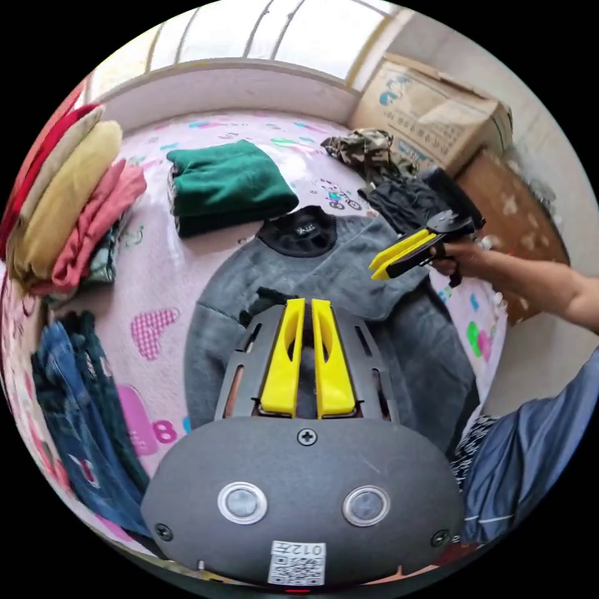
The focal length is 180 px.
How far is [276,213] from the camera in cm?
36.1

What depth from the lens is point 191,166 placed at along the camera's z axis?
10.28 inches

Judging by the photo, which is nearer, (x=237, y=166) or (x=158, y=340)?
(x=158, y=340)

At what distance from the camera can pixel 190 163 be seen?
26.3 cm

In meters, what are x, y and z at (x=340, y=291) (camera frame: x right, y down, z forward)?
(0.068, -0.022, 0.306)

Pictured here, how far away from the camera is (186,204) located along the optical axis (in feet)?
0.76

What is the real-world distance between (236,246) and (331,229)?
217mm

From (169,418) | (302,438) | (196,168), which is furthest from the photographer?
(196,168)

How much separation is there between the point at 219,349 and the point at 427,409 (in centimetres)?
41.6

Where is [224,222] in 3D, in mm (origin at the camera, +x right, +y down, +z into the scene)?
(-155, -164, 311)

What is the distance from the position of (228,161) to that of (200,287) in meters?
0.30

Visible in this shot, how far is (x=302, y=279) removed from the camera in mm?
305

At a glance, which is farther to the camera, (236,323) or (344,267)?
(344,267)

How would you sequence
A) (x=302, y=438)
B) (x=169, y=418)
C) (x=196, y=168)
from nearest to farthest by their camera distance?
(x=302, y=438) < (x=169, y=418) < (x=196, y=168)

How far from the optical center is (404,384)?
0.895 feet

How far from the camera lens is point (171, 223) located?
0.975ft

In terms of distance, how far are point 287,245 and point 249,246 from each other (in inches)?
2.98

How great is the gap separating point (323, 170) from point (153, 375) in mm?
771

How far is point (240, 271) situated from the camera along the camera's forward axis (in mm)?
284

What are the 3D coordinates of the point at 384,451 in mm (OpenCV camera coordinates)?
(26, 47, 40)

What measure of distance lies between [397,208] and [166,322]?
717mm

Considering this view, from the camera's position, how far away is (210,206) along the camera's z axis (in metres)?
0.26

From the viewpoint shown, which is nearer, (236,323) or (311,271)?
(236,323)
